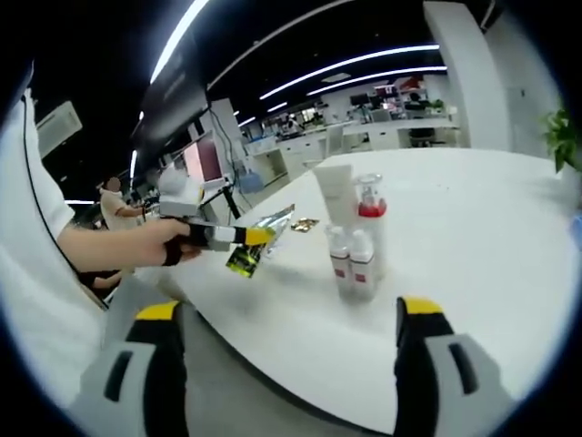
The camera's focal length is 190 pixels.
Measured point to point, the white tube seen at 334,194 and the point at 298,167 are 281.9 cm apart.
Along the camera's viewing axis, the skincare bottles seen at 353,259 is 22.8 cm out.
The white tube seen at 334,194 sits 26.7 cm from the camera.
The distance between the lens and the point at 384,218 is 23.4 cm.
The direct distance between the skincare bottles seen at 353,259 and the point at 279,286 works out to 17.2 cm.
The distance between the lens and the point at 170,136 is 70.1 cm.
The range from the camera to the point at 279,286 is 34.5 cm.
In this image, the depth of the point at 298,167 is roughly 297.6 cm.
